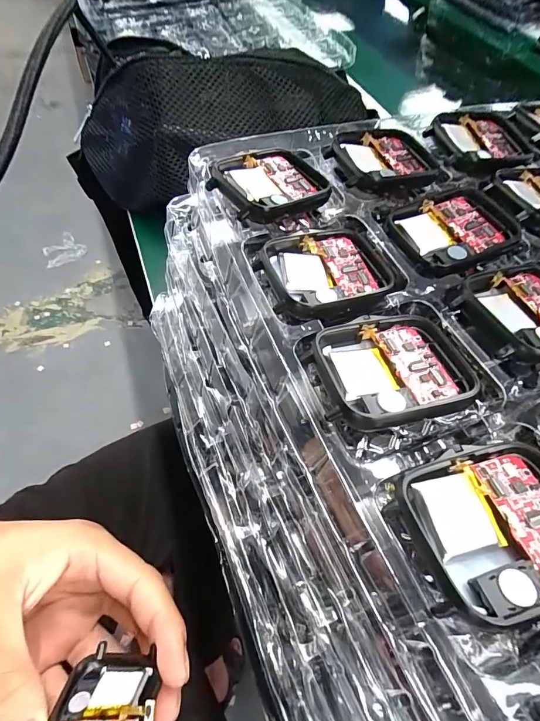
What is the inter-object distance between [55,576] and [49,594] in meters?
0.020

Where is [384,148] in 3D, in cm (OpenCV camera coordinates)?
(5.5, -10.1, 18.8)

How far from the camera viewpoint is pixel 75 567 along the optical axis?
178 millimetres

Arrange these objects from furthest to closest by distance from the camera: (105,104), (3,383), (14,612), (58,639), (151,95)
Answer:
1. (3,383)
2. (105,104)
3. (151,95)
4. (58,639)
5. (14,612)

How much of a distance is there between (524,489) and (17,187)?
1810mm

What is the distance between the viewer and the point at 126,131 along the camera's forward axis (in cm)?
33.3

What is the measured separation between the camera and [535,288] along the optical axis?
142mm

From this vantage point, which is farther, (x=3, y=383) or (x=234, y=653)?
(x=3, y=383)

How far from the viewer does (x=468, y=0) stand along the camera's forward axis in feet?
2.543

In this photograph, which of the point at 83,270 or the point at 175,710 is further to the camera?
the point at 83,270

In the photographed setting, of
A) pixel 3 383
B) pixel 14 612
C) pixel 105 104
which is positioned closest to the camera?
pixel 14 612

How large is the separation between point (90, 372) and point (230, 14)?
856mm

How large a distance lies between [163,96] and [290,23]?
0.428m

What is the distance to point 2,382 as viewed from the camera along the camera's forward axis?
103.5cm

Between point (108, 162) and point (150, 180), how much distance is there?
61 mm

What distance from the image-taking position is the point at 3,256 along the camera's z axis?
123.8 centimetres

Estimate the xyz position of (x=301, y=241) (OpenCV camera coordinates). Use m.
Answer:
(0.012, -0.047, 0.154)

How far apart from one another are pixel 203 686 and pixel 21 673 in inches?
20.76

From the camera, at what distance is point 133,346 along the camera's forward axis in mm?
1120

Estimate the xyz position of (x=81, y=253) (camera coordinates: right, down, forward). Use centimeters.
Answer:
(-63.4, -35.9, 130.1)

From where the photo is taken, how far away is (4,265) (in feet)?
4.063

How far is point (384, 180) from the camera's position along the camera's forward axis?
17.2cm

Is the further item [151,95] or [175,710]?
[151,95]
